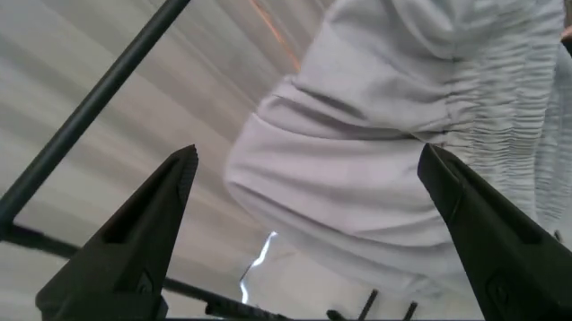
**Question:** Which is at a greater distance from the camera, the spot at pixel <89, 190> or the spot at pixel <305, 286>?
**Answer:** It's the spot at pixel <305, 286>.

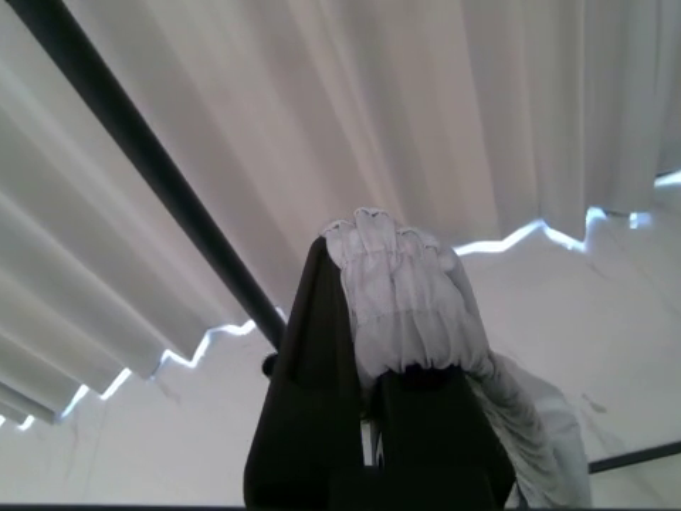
**Question:** Which is at a greater distance from the camera, the spot at pixel <134, 460> or the spot at pixel <68, 107>?
**Answer:** It's the spot at pixel <134, 460>.

